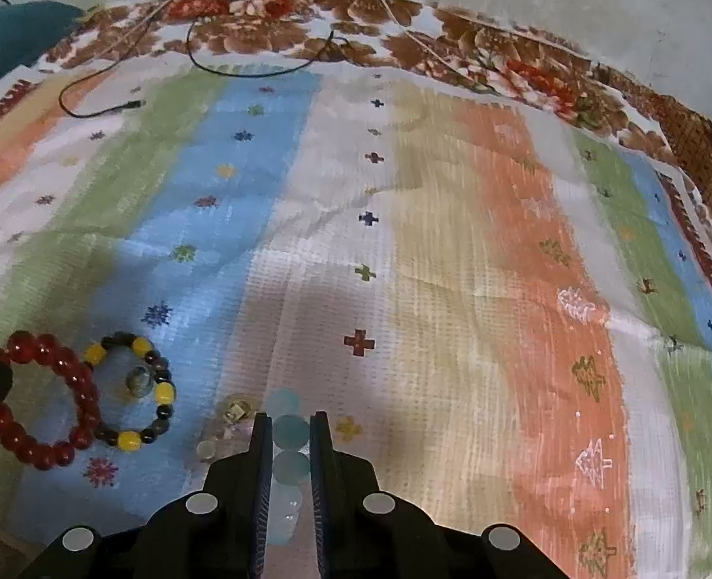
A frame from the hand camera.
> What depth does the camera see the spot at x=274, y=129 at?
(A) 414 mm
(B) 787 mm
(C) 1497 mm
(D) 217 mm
A
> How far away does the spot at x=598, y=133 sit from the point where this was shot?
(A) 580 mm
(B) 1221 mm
A
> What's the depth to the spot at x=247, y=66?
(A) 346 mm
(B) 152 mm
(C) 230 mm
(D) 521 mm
D
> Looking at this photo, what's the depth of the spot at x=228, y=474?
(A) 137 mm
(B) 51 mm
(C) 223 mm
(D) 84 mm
D
